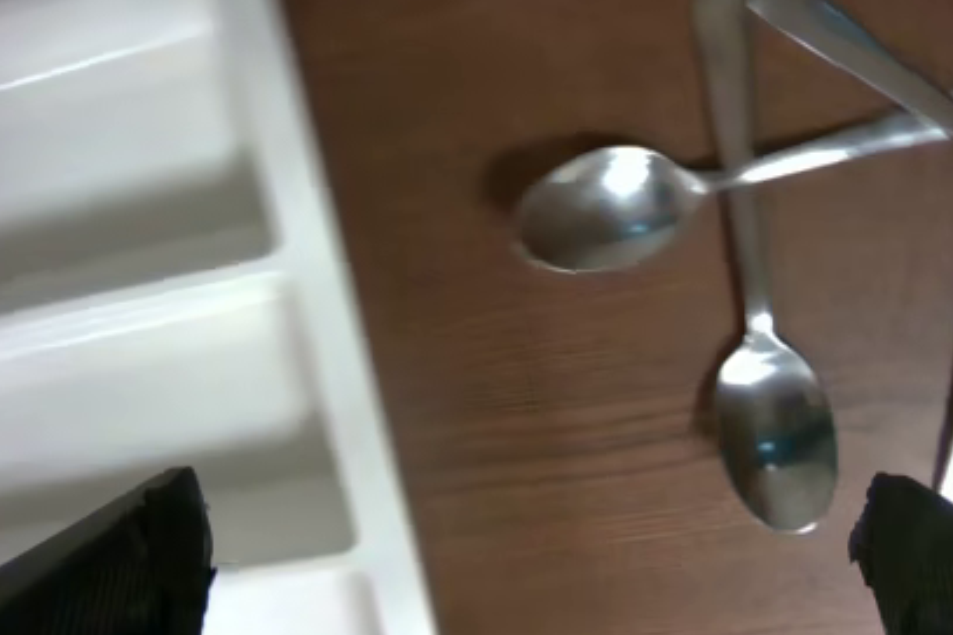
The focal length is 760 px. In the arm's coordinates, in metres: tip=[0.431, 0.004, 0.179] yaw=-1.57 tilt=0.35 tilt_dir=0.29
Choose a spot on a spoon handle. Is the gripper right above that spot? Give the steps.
Spoon handle: at (722, 38)
Going straight down, the gripper lands at: (587, 278)
Gap right in the image ≈ 0.046 m
Gap up in the image ≈ 0.085 m
Image right, in the arm's axes = (cos(yaw), sin(yaw)) = (cos(-1.57), sin(-1.57)) = (0.001, -1.000)
Image up, in the arm's axes = (-sin(yaw), cos(yaw)) = (1.000, 0.001)
Move = gap right × image right + gap up × image up = 0.046 × (0.001, -1.000) + 0.085 × (1.000, 0.001) = (0.085, -0.046) m
Target = tip + move = (0.431, 0.004) + (0.085, -0.046) = (0.516, -0.042) m
Length of the move = √(0.085² + (-0.046)²) = 0.097 m
Lined up (within 0.02 m)? 0.097 ≥ 0.02, so no
